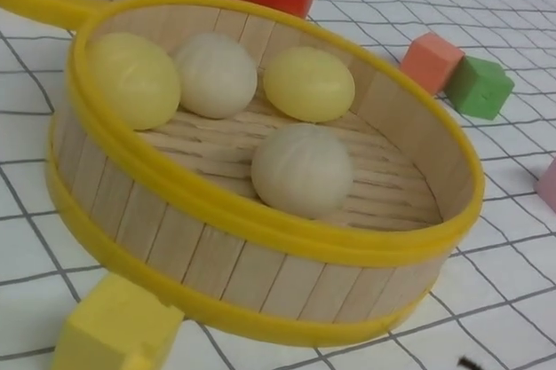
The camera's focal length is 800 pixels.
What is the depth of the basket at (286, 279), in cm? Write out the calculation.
Physical size ≈ 18.9 cm
Opposite edges: (67, 78), (441, 265)
Size in the image = √((441 − 67)² + (265 − 78)²) = 418 px
Depth = focal length × physical size / size in the image = 800 × 18.9 / 418 = 36.2 cm
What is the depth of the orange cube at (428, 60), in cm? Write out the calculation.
Physical size ≈ 3.8 cm
Opposite edges: (409, 48), (451, 75)
Size in the image = √((451 − 409)² + (75 − 48)²) = 50 px
Depth = focal length × physical size / size in the image = 800 × 3.8 / 50 = 60.8 cm
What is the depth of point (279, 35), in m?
0.49
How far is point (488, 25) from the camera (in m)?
0.83
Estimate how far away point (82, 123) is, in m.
0.35
